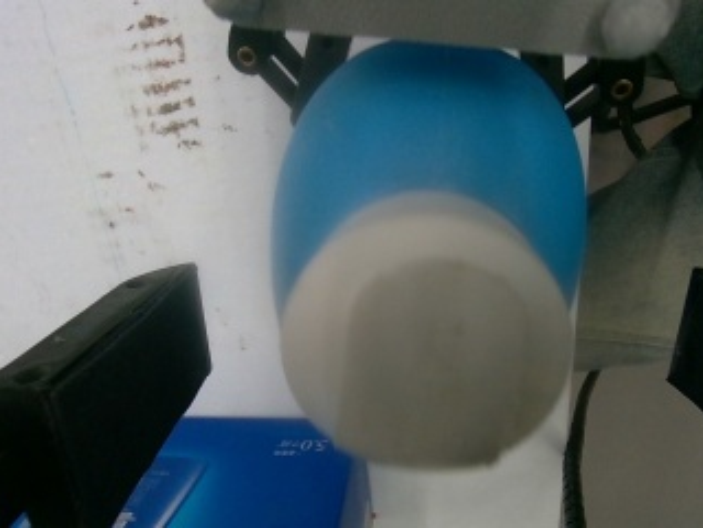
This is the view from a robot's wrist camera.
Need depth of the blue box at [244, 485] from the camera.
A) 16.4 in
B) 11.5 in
B
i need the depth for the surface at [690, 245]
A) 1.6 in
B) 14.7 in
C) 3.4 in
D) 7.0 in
B
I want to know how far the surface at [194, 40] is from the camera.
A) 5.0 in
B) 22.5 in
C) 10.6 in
C
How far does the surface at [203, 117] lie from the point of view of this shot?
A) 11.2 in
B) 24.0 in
A
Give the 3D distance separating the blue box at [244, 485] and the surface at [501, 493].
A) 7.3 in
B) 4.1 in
A
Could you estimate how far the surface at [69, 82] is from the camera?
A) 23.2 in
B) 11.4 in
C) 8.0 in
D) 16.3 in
B
